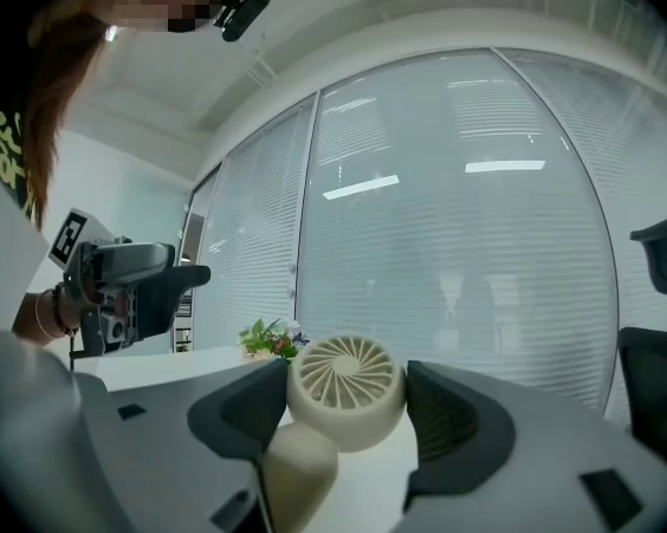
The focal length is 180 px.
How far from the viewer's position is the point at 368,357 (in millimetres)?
87

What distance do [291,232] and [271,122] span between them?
109.0 cm

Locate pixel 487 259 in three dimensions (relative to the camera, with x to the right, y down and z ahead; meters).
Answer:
(0.405, -0.024, 0.375)

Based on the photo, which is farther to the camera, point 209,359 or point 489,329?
point 209,359

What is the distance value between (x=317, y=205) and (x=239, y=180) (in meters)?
0.87

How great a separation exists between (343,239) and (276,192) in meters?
0.52

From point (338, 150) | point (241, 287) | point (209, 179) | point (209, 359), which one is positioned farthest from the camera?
point (209, 179)

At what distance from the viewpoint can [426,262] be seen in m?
0.47

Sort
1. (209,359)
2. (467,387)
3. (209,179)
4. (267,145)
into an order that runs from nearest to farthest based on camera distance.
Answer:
(467,387), (209,359), (267,145), (209,179)

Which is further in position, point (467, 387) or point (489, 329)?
point (489, 329)

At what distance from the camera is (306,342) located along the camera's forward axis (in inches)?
17.05

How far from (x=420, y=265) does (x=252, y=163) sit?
1277mm

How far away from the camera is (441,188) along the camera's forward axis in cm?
47.0

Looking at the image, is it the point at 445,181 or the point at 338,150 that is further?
the point at 338,150

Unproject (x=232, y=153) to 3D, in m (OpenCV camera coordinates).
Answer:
(-0.959, -1.068, 1.426)

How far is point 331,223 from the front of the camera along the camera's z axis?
659 mm

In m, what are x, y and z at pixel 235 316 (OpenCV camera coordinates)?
(-0.520, 0.257, 0.869)

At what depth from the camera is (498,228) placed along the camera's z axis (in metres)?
0.37

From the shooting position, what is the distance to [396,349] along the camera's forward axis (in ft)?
1.52

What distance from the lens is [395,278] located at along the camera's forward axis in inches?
19.88

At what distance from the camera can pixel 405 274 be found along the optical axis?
492 millimetres

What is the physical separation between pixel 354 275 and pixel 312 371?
50.0 centimetres

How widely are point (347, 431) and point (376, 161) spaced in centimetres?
73.7
